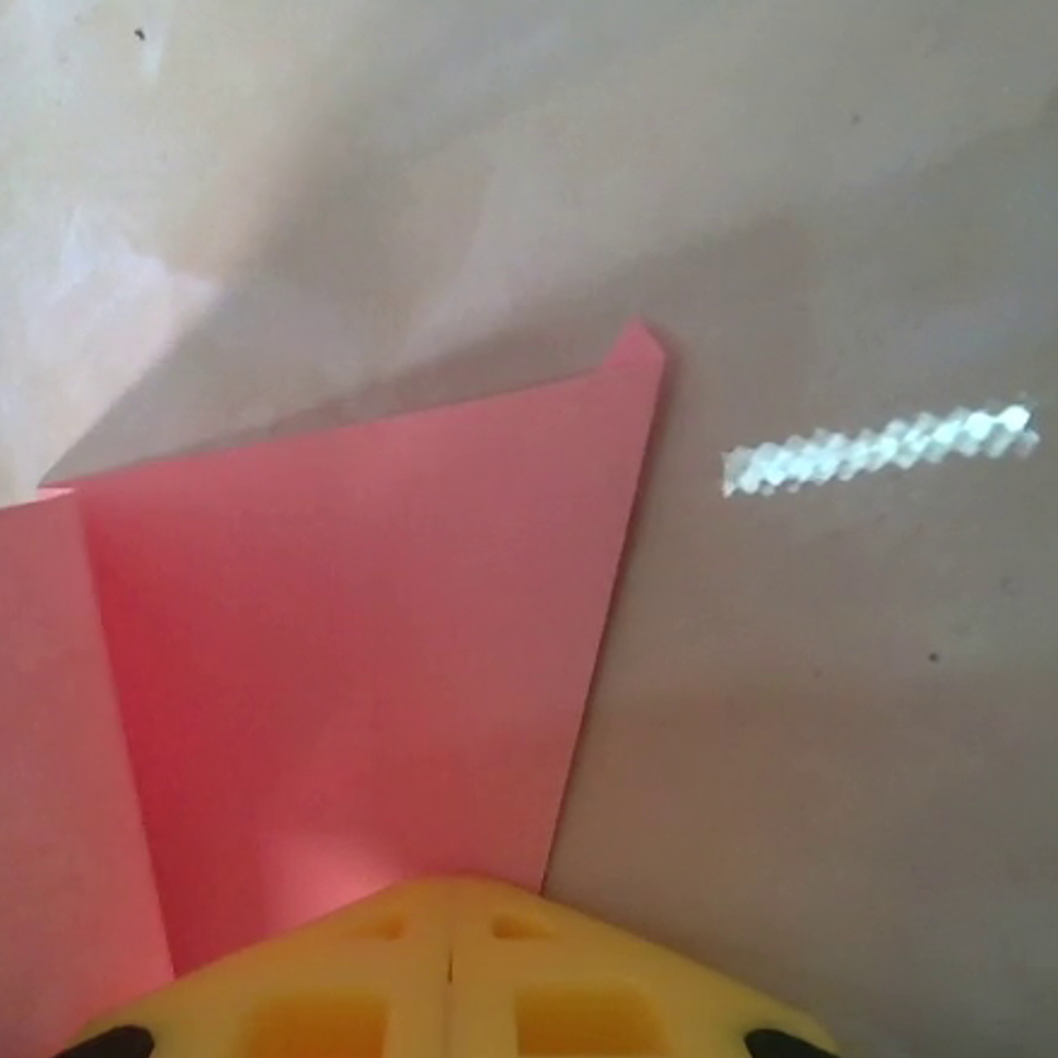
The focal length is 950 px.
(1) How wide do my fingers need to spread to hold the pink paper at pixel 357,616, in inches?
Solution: About 1.7 in.
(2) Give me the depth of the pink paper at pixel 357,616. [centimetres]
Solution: 8.9 cm or so.
